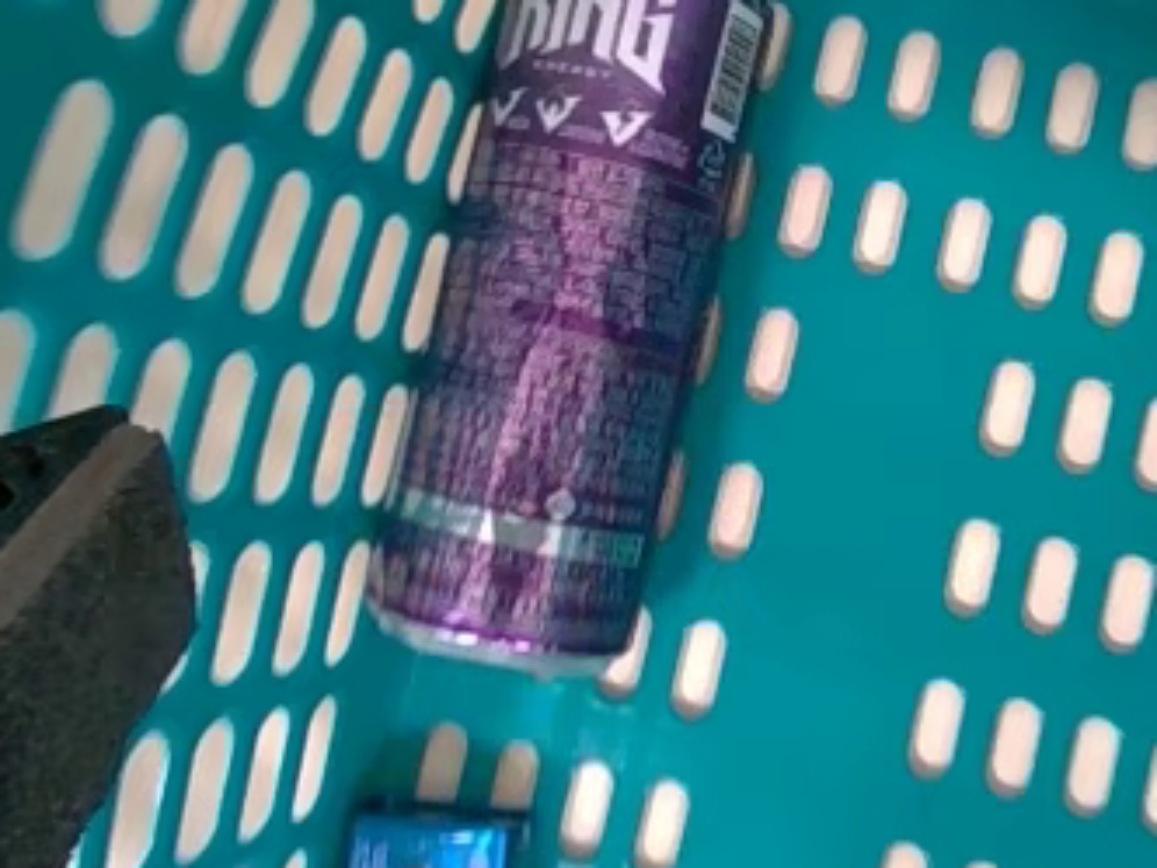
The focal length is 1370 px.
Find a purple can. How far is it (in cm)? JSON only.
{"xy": [566, 284], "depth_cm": 26.9}
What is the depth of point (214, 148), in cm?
21.6
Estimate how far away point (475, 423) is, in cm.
26.8
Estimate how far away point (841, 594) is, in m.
0.313
